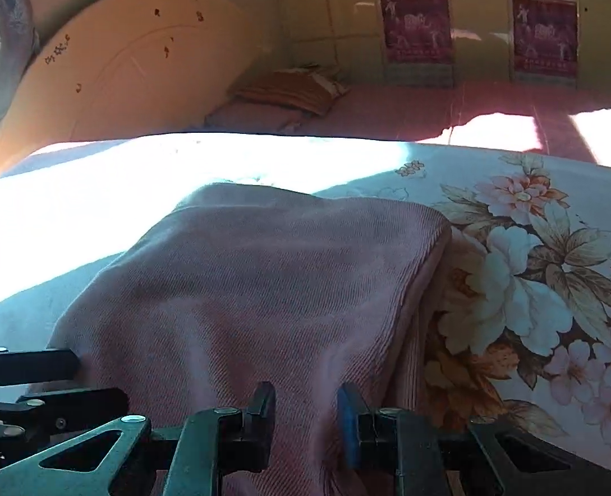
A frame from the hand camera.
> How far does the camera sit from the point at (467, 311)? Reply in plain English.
Depth: 27.0 cm.
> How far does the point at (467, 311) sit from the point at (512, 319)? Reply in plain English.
Straight line: 3.2 cm.
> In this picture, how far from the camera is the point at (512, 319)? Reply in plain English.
It's about 25.7 cm away.
